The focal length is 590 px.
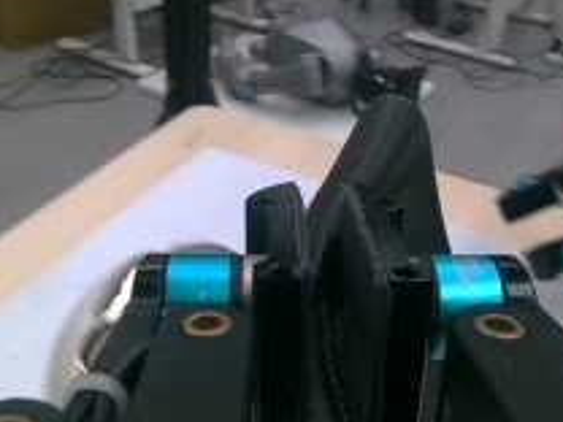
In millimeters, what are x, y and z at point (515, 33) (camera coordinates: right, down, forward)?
(1088, -824, 2779)

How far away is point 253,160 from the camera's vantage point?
1.860 ft

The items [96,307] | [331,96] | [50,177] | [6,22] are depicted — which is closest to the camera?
[96,307]

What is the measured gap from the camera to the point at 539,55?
2.59m

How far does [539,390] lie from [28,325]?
36.7cm

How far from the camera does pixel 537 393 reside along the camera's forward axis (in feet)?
0.20

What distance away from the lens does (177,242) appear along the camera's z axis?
454mm

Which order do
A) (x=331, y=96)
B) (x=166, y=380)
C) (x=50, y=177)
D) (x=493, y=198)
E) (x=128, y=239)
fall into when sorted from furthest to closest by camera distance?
(x=331, y=96) → (x=50, y=177) → (x=493, y=198) → (x=128, y=239) → (x=166, y=380)

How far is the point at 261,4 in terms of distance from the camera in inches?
115.97

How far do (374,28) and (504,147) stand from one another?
3.635ft

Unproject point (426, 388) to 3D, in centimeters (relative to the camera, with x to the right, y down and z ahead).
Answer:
(2.1, 2.5, 8.4)

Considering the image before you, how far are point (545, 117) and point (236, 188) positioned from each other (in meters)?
1.93

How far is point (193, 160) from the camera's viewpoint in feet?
1.83

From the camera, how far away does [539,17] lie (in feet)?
9.32

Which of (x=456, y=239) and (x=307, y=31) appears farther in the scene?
(x=307, y=31)

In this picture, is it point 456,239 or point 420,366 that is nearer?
point 420,366

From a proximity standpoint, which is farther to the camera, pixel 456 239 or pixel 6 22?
pixel 6 22

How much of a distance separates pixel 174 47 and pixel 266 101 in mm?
740

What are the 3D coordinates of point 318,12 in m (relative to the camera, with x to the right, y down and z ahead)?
(0.176, -0.968, 2.897)

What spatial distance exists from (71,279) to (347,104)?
1.72 meters

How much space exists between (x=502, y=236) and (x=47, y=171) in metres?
1.40

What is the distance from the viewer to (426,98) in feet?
7.25

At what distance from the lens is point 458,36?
9.030 feet
